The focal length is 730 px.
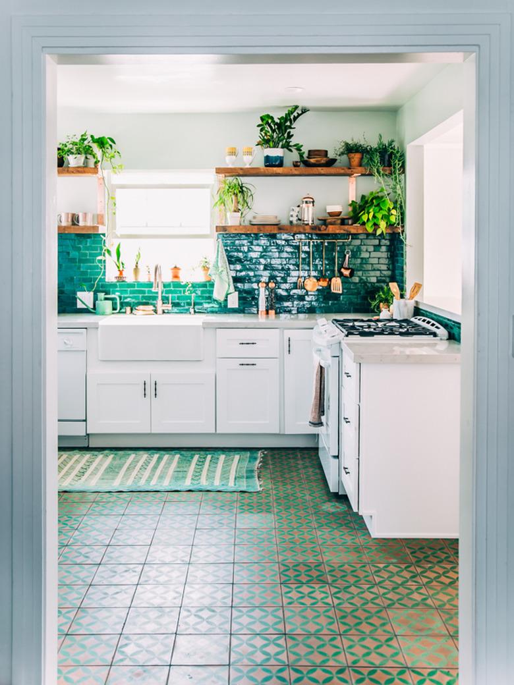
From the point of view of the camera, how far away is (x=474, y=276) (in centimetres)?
200

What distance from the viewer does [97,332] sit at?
5578 millimetres

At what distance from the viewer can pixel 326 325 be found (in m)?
5.11

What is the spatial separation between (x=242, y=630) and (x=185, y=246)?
13.1ft

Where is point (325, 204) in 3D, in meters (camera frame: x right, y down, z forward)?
(0.56, -1.14, 6.07)

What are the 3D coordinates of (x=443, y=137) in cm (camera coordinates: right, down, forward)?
(131, -144, 516)

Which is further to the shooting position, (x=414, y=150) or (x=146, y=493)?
(x=414, y=150)

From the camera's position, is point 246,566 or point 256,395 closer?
point 246,566

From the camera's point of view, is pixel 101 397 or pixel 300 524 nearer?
pixel 300 524

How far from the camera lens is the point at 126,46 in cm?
197

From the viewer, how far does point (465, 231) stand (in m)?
2.05

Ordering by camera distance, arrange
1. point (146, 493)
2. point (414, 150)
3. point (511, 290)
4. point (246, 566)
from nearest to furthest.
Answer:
point (511, 290), point (246, 566), point (146, 493), point (414, 150)

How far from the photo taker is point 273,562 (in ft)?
11.6

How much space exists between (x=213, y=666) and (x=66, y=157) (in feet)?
14.6

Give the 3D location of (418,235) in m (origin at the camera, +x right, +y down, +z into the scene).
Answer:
(1.21, -0.80, 5.51)

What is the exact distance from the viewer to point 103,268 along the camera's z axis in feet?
20.3

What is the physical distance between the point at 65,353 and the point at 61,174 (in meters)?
1.46

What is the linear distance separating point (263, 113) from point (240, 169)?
0.56 metres

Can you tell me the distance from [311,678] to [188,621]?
629mm

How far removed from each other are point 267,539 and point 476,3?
2759 millimetres

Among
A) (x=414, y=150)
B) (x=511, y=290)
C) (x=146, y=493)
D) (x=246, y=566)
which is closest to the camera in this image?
(x=511, y=290)

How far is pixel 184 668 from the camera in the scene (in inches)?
102

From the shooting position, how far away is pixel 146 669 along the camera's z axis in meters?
2.59
